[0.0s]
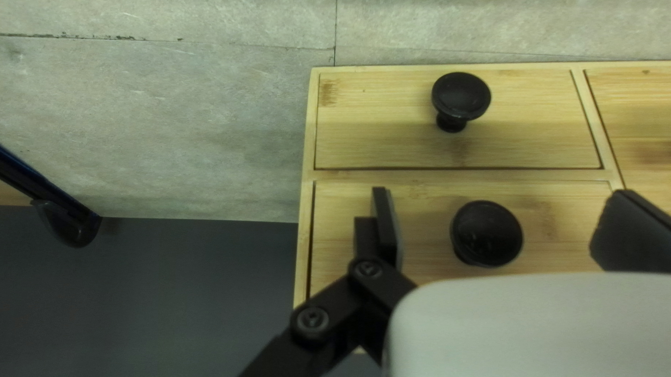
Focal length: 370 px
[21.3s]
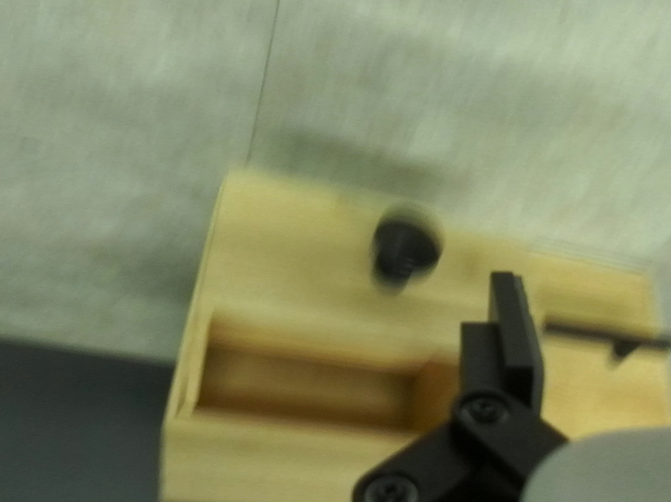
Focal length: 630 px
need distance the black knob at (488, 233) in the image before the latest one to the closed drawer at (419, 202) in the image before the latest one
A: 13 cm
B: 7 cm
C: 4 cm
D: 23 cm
C
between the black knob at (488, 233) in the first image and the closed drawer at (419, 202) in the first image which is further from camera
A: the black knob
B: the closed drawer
B
